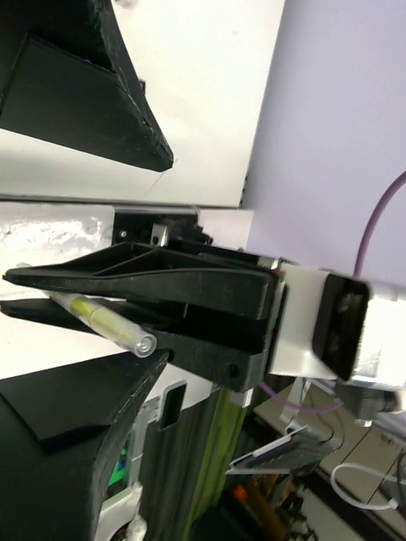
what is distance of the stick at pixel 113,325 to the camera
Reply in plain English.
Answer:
Somewhere near 12.3 cm.
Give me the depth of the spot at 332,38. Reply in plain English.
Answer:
Around 65.8 cm.
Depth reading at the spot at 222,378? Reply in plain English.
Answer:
16.0 cm from the camera.
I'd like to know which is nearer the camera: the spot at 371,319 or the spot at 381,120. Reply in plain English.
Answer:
The spot at 371,319 is nearer.
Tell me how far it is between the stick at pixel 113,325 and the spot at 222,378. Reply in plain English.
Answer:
It's about 6.4 cm.
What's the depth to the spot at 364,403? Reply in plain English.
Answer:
Roughly 13.4 cm.
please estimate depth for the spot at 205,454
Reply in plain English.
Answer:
319.6 cm from the camera.
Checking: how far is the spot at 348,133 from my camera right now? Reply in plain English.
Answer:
Its depth is about 65.5 cm.
